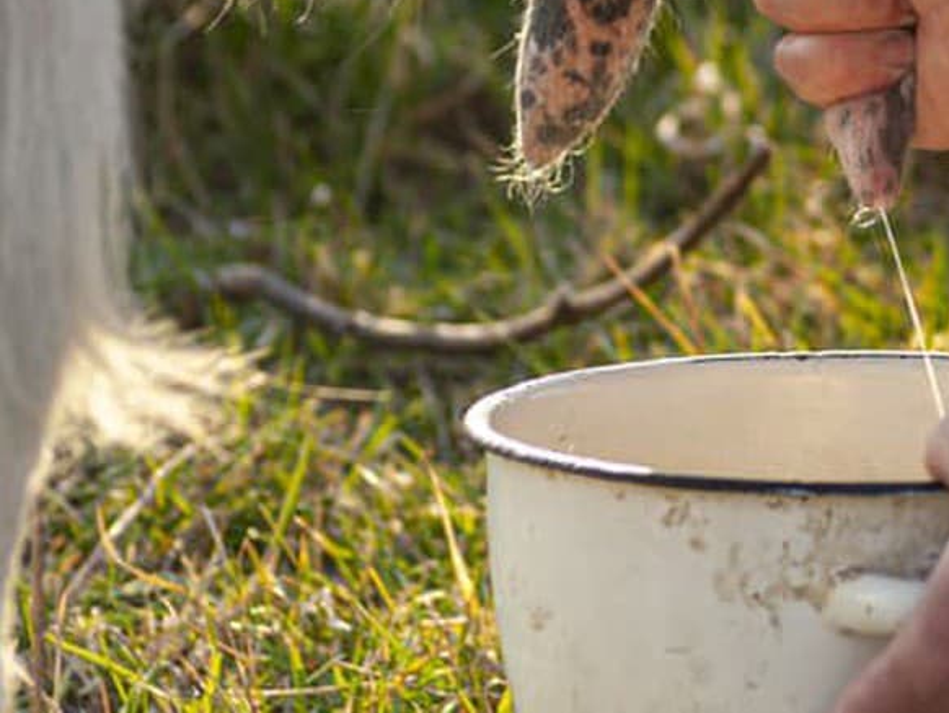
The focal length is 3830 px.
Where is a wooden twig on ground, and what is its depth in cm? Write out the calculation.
Location: (504, 327)
Opposite edges: (220, 292), (768, 160)
Span in pixels = √((768 - 220)² + (292 - 160)²) = 564 px
Real span ≈ 19.9 cm
Distance = focal length × real span / span in pixels = 3830 × 19.9 / 564 = 135.1 cm
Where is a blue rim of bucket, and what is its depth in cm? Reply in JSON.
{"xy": [706, 482], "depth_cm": 83.4}
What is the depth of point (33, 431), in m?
0.779
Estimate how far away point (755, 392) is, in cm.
96.1
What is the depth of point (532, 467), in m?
0.853
